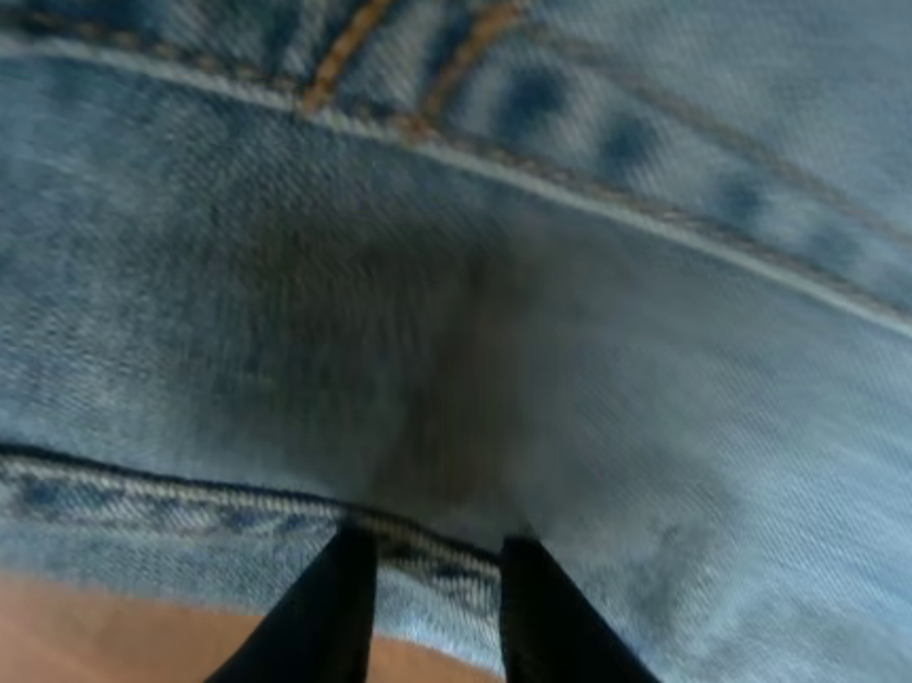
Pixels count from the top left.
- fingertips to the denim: Right 1.7 centimetres, then up 4.3 centimetres, then forward 1.1 centimetres.
